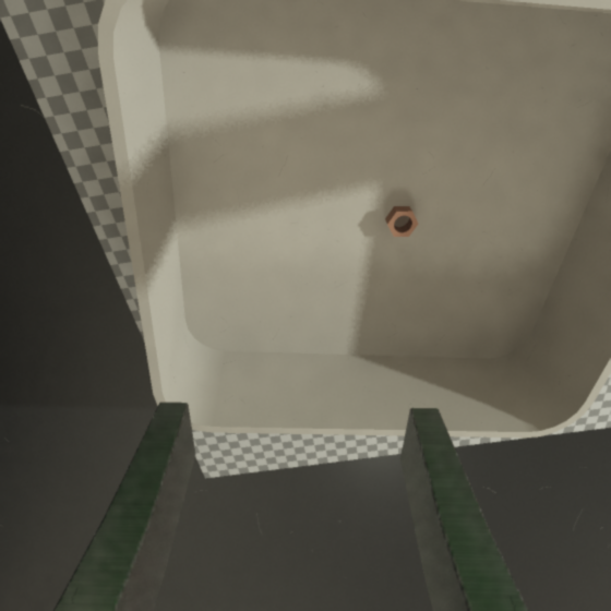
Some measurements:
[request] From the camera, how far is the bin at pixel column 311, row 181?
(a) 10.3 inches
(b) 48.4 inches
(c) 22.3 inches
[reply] (a) 10.3 inches
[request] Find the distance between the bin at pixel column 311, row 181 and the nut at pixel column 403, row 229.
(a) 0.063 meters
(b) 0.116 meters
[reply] (a) 0.063 meters
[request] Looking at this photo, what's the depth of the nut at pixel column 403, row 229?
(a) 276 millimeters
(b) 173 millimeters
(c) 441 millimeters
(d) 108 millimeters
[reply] (a) 276 millimeters
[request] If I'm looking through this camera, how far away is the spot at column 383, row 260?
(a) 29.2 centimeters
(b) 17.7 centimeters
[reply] (a) 29.2 centimeters
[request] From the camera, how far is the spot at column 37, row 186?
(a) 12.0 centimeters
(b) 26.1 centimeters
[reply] (b) 26.1 centimeters
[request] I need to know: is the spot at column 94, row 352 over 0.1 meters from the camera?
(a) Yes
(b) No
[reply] (a) Yes
